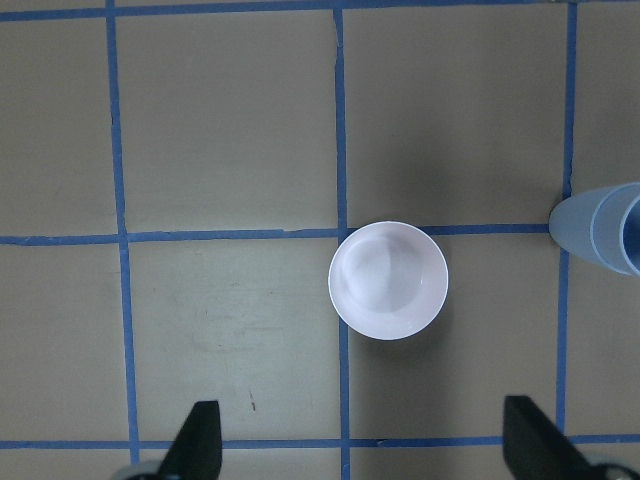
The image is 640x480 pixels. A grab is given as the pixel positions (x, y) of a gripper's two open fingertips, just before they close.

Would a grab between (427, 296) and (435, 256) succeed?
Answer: No

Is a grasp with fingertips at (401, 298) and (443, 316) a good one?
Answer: Yes

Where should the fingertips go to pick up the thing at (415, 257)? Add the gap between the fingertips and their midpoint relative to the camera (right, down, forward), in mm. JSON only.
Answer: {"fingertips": [[398, 275], [460, 294]], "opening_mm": 69, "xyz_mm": [111, 48, 489]}

